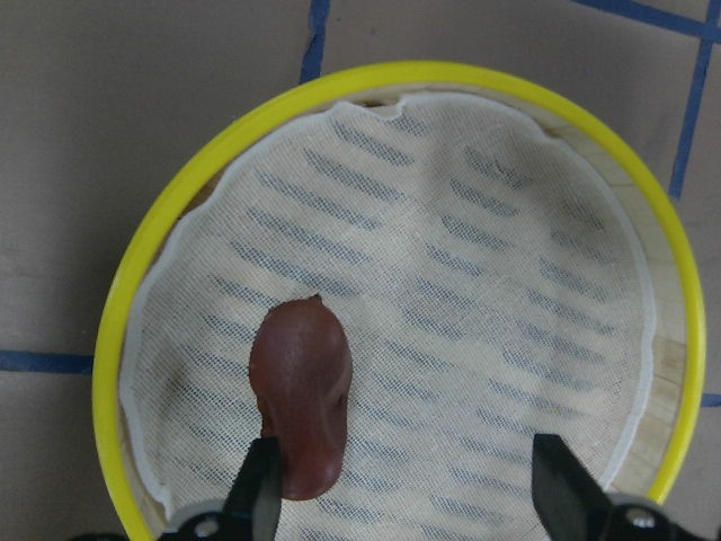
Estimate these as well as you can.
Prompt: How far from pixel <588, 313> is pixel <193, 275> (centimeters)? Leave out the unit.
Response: 17.1

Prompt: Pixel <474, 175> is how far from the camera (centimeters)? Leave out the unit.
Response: 22.0

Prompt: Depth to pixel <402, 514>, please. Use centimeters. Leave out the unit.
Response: 22.7

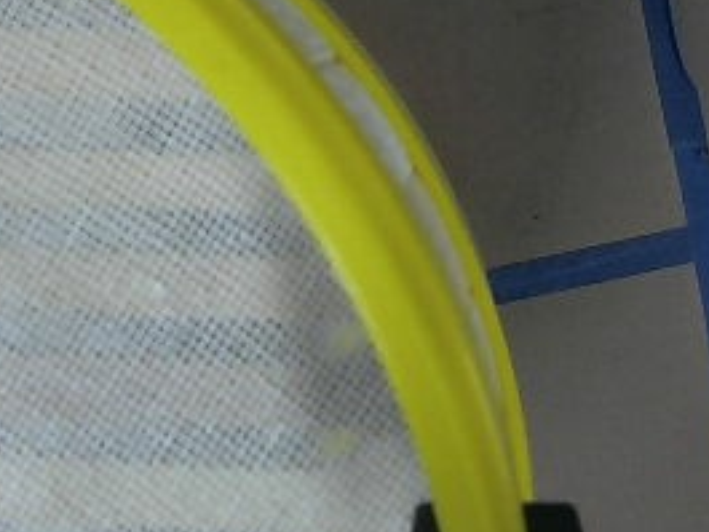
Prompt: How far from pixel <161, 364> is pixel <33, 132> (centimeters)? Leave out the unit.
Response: 4.0

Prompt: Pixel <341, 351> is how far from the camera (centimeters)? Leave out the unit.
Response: 17.9

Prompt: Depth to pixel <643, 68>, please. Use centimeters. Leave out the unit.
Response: 31.5

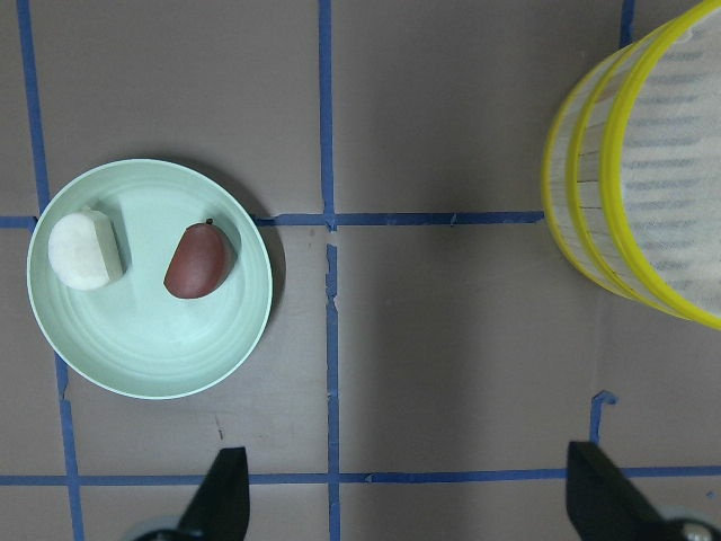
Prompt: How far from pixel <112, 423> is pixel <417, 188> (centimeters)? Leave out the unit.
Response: 35.6

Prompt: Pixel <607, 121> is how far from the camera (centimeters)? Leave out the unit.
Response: 32.8

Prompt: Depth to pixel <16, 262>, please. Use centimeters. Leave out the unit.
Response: 46.2

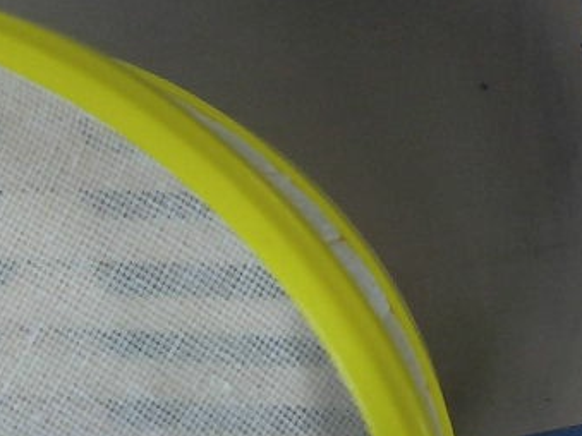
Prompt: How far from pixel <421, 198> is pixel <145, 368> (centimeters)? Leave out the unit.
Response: 12.0

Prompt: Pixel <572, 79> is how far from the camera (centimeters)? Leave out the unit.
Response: 26.3

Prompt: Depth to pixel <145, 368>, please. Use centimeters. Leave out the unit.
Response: 19.0

